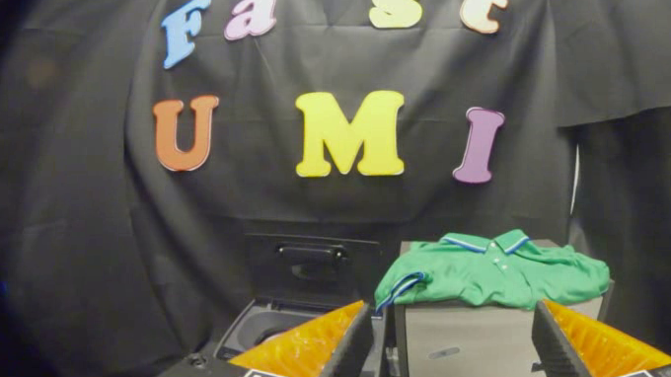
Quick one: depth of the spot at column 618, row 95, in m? 0.593
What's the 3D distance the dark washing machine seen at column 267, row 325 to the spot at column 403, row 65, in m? 1.012
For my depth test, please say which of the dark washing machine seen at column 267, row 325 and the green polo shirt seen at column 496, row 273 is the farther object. dark washing machine
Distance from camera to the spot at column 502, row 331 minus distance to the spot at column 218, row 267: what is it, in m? -0.746
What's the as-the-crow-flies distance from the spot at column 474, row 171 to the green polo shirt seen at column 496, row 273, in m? 0.594
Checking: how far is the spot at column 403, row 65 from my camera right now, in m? 1.000
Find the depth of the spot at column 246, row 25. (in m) 1.074
